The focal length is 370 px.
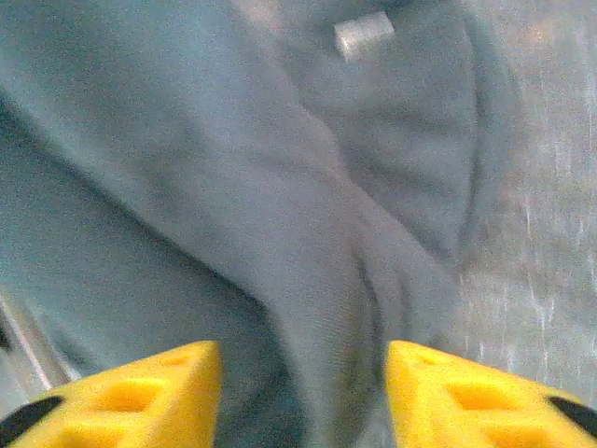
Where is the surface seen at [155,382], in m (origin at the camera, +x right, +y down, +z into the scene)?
(-0.029, 0.031, 0.071)

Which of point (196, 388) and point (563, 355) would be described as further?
point (563, 355)

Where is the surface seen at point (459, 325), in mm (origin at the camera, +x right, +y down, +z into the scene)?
(83, 55, 192)

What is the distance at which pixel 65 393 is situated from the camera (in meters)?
0.066

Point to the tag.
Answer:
(365, 36)

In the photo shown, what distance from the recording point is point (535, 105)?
223mm

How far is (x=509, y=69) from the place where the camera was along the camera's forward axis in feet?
0.781

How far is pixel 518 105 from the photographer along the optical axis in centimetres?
22.7

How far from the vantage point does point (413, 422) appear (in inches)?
2.86

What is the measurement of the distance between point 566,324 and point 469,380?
0.475 feet

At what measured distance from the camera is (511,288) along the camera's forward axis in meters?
0.190

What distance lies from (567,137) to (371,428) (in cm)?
19.7

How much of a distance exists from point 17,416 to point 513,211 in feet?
0.733

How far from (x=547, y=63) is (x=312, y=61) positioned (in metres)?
0.158

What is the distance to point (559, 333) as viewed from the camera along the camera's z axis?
0.579 feet

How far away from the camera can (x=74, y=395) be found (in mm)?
65

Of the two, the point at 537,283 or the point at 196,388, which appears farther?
the point at 537,283
